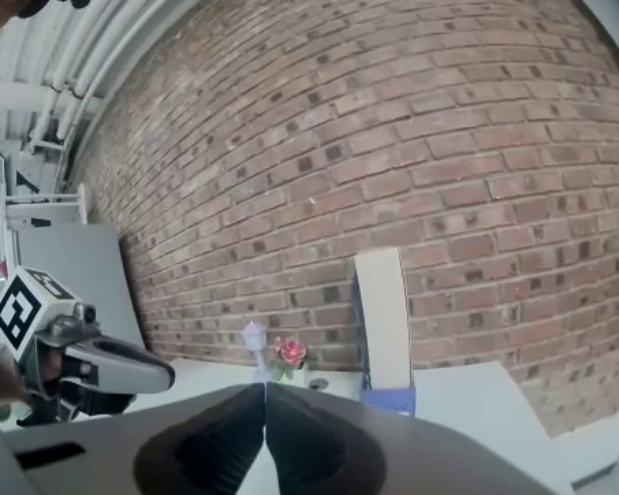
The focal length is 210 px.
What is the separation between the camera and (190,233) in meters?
0.69

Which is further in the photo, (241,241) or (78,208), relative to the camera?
(78,208)

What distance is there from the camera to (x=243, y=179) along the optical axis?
0.61m

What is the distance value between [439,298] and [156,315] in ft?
3.74

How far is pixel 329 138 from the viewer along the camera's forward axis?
528 mm

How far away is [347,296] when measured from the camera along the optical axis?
52.9cm

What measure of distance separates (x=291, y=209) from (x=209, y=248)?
327 mm

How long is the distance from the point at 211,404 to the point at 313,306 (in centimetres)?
50.7

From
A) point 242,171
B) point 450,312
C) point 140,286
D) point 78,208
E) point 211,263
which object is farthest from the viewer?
point 78,208

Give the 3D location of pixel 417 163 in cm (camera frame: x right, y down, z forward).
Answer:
(25.4, -19.9, 46.9)

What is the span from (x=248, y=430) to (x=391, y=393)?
267mm

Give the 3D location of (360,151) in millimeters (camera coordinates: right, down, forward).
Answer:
(128, -237, 507)

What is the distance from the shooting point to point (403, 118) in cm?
47.1

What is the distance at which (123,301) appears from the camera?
73.9 cm

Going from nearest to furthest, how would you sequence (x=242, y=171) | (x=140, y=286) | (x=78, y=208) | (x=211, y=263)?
(x=242, y=171), (x=211, y=263), (x=140, y=286), (x=78, y=208)

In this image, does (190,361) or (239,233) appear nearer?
(239,233)

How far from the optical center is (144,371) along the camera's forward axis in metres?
0.12

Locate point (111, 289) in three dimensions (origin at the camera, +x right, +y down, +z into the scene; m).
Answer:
(-0.945, 0.166, 0.696)

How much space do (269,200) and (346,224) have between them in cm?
22.5

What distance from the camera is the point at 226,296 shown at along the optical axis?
65.2 centimetres

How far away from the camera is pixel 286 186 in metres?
0.57

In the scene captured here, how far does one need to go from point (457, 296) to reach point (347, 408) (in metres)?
0.51

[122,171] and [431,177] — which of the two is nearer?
[431,177]
